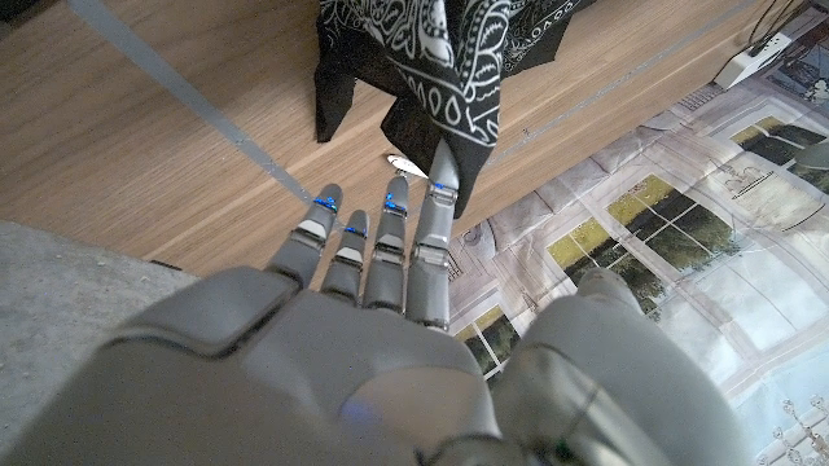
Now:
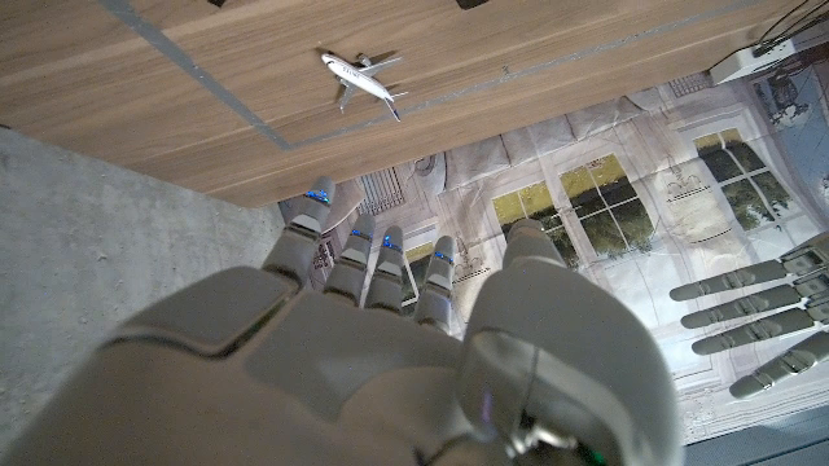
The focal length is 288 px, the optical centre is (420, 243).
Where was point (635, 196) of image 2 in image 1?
[694, 203]
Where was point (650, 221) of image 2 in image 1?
[724, 222]
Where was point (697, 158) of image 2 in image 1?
[743, 152]
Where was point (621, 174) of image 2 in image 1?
[668, 188]
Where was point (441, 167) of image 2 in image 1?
[487, 233]
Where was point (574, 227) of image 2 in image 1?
[641, 251]
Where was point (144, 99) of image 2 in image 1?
[266, 225]
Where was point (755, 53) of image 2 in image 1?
[751, 54]
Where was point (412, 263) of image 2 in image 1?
[484, 330]
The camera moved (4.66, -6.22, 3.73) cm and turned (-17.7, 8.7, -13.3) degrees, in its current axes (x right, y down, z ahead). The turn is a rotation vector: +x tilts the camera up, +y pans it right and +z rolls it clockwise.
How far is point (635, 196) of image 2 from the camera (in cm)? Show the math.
Match in image 1: (694, 203)
Lens distortion: small
Without the rotation = (694, 203) rotated by (17.7, -8.7, 13.3) degrees = (644, 175)
Disparity in y = 175 − 196 = -21 px
Pixels from centre = 175 − 243 = -68 px
Depth = (focal length × move down − pixels from centre × move ahead) ÷ disparity = (288 × (-6.22) − (-68) × 3.73) ÷ (-21) = (-1791.36 − (-253.64)) ÷ (-21) = -1537.72 ÷ (-21) = 73.2 cm
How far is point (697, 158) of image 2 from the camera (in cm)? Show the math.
Match in image 1: (743, 152)
Lens distortion: small
Without the rotation = (743, 152) rotated by (17.7, -8.7, 13.3) degrees = (705, 139)
Disparity in y = 139 − 158 = -19 px
Pixels from centre = 139 − 243 = -104 px
Depth = (focal length × move down − pixels from centre × move ahead) ÷ disparity = (288 × (-6.22) − (-104) × 3.73) ÷ (-19) = (-1791.36 − (-387.92)) ÷ (-19) = -1403.44 ÷ (-19) = 73.9 cm
